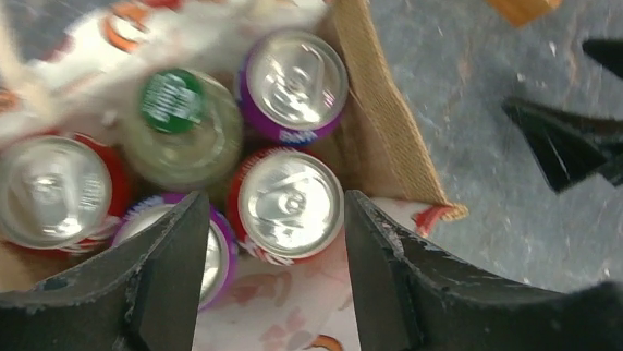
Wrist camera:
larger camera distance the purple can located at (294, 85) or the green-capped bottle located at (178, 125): purple can
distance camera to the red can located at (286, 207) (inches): 8.6
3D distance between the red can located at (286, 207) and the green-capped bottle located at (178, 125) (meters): 0.080
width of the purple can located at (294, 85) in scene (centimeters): 5.9
